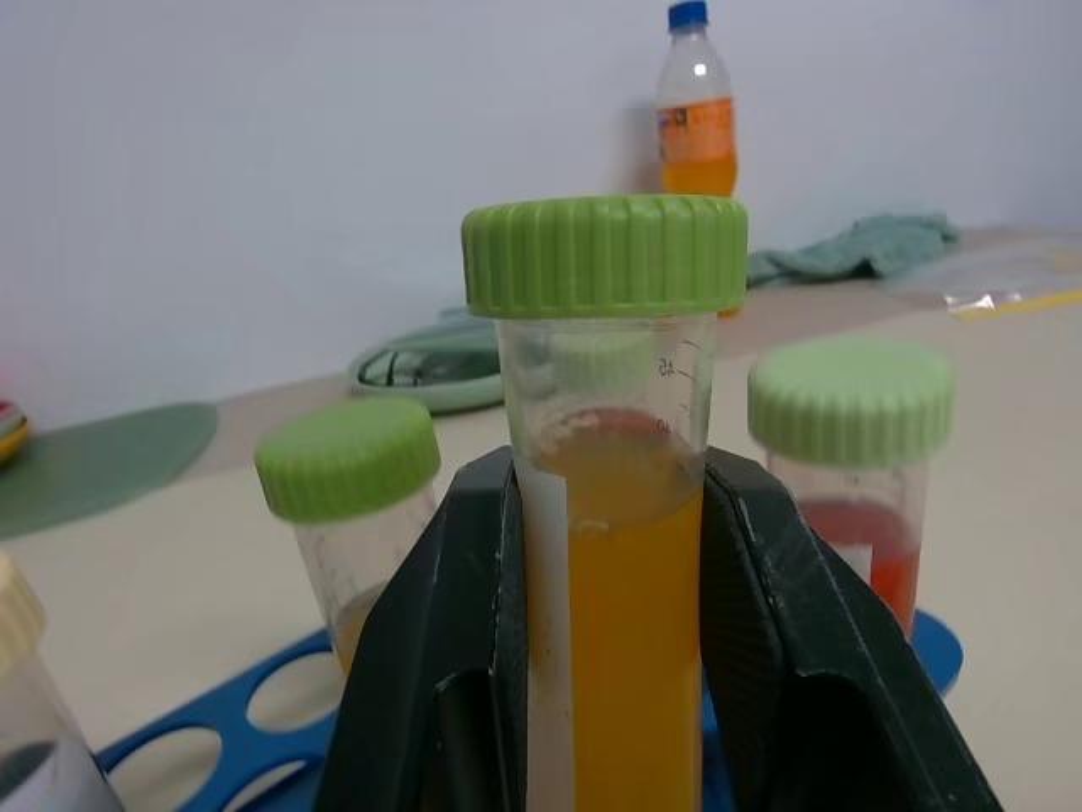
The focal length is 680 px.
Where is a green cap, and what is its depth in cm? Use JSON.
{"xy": [617, 254], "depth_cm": 6.9}
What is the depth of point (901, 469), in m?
0.116
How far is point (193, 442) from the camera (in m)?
0.504
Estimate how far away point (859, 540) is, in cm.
12.2
